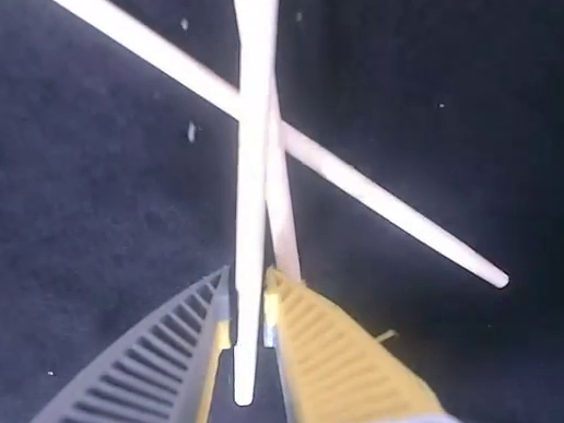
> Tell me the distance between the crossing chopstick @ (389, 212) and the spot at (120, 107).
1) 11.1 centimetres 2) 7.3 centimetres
2
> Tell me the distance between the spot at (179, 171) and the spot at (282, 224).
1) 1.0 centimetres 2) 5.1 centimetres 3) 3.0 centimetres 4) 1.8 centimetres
3
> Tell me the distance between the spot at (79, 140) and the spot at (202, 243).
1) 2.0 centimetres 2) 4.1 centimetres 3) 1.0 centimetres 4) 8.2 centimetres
2
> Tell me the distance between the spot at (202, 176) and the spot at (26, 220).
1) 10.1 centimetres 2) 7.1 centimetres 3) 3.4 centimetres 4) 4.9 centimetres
4
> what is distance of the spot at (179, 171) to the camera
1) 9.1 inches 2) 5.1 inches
2
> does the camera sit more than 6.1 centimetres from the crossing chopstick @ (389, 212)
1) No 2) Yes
2
